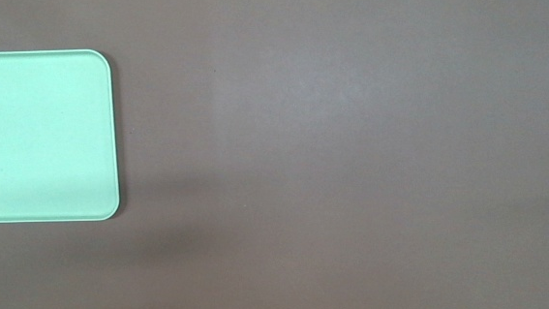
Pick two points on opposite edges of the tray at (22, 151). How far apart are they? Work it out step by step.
Real span ≈ 26.6 cm
Edges: (19, 52), (24, 221)
Span in the image = sqrt((24 - 19)^2 + (221 - 52)^2) = 169 px
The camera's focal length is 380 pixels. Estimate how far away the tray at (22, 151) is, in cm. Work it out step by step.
Depth = focal length * real span / span in the image = 380 * 26.6 / 169 = 59.8 cm
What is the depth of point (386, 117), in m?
0.583
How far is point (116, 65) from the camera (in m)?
0.577
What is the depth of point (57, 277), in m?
0.629
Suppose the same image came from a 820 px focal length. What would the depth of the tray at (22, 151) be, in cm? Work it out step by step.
Depth = focal length * real span / span in the image = 820 * 26.6 / 169 = 129.1 cm
